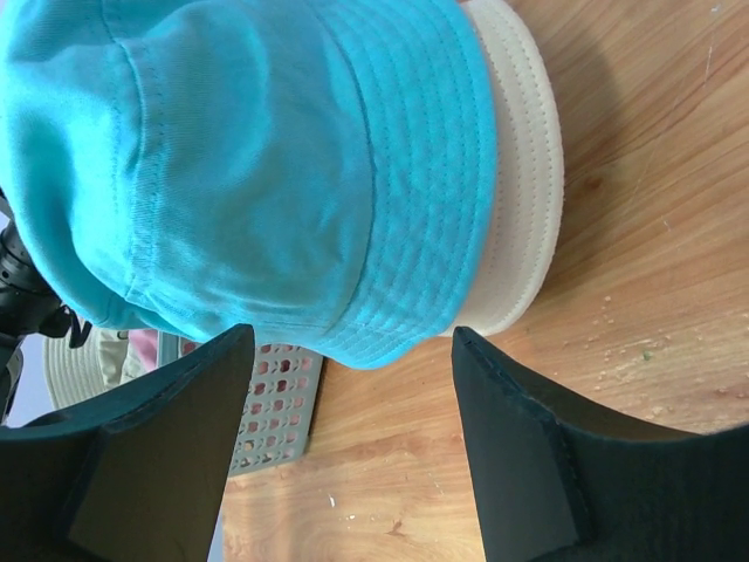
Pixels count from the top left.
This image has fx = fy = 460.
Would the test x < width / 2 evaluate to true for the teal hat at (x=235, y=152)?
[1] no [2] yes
[2] yes
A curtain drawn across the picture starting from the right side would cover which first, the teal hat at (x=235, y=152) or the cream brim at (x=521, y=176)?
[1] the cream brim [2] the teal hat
[1] the cream brim
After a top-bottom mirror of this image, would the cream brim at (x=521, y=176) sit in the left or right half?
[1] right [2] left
[1] right
